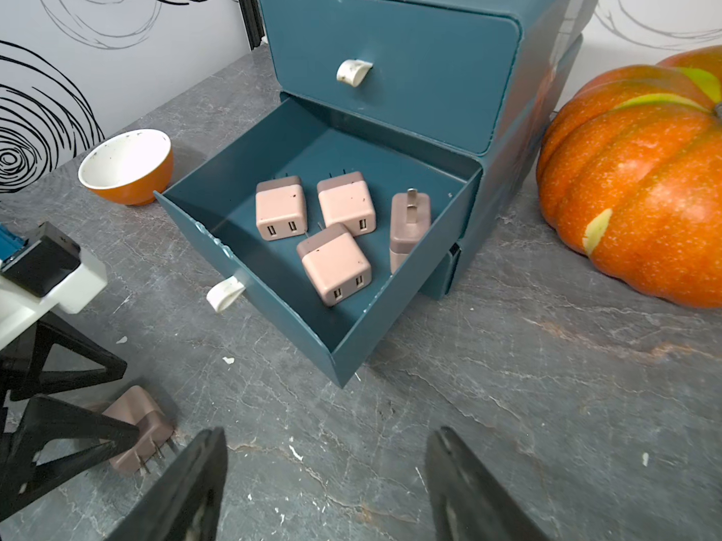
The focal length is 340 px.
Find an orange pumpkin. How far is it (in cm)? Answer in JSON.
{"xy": [679, 171], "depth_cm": 23.3}
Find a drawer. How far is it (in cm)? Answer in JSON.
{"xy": [438, 53], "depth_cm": 18.9}
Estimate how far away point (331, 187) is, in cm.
28.2
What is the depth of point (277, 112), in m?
0.306
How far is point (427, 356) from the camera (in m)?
0.295
